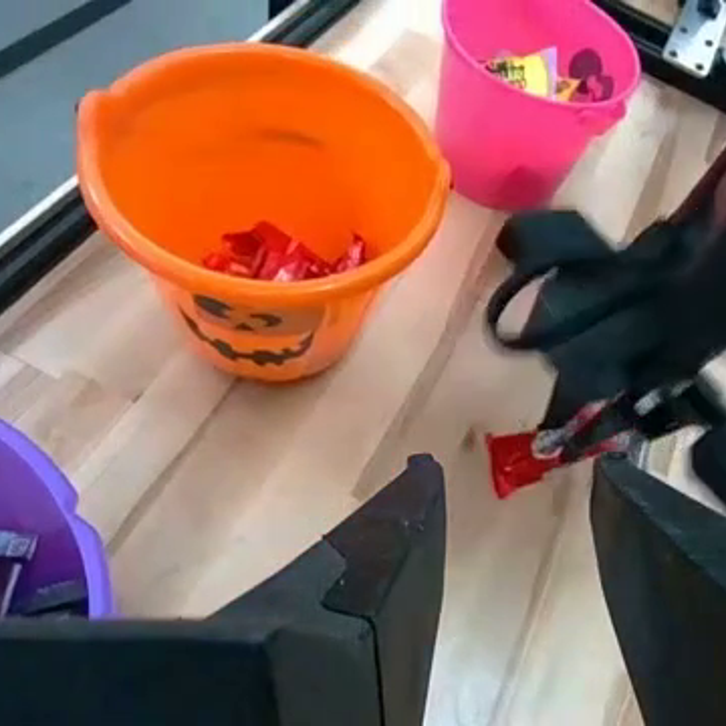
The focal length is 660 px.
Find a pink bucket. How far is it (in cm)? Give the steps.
Pixel: (517, 138)
Opposite edges: (438, 104), (626, 104)
Size in the image = 626 − 438 = 188 px
Actual size ≈ 13.2 cm
Distance = focal length × actual size / size in the image = 660 × 13.2 / 188 = 46.3 cm
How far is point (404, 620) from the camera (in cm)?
7.0
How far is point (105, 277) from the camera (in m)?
0.403
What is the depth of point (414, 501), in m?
0.087
